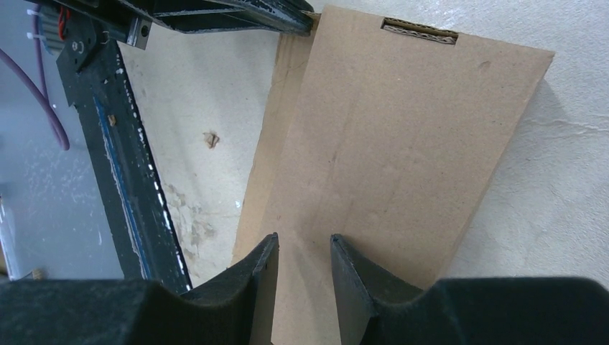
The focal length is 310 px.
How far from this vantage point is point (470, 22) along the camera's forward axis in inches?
5.94

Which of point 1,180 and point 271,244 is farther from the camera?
point 1,180

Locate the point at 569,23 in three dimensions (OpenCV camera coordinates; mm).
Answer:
(110, -65, 131)

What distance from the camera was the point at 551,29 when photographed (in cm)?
13.5

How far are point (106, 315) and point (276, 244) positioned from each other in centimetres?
9.7

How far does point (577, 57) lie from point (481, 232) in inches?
3.46

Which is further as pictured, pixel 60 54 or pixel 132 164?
pixel 60 54

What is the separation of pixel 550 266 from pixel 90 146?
449mm

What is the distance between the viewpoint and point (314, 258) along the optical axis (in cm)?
15.7

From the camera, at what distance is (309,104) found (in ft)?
0.49

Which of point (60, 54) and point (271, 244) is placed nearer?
point (271, 244)

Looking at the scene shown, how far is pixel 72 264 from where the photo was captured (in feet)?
1.44

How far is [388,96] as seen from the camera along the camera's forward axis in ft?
0.42

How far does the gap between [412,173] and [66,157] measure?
47.0 cm

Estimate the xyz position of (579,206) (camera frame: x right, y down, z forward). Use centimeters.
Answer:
(11.9, 1.3, 13.6)

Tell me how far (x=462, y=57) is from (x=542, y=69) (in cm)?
2.5

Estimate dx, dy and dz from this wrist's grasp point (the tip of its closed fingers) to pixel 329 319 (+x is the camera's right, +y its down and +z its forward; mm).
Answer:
(11, 44, 6)

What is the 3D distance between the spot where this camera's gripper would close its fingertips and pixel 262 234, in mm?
35

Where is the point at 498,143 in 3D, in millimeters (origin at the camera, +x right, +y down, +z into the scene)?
(67, -12, 109)

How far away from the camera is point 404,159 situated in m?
0.13

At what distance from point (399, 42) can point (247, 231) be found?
17.4cm

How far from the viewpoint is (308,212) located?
0.16 meters

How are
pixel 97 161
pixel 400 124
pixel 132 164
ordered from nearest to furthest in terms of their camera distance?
pixel 400 124
pixel 132 164
pixel 97 161

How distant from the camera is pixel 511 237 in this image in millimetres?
151

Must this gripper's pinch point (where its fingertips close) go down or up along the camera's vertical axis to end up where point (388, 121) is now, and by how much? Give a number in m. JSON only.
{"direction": "up", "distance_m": 0.049}

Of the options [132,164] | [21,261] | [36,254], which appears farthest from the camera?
[21,261]

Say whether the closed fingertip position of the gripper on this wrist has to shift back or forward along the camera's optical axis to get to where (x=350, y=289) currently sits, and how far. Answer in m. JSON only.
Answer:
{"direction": "back", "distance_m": 0.061}
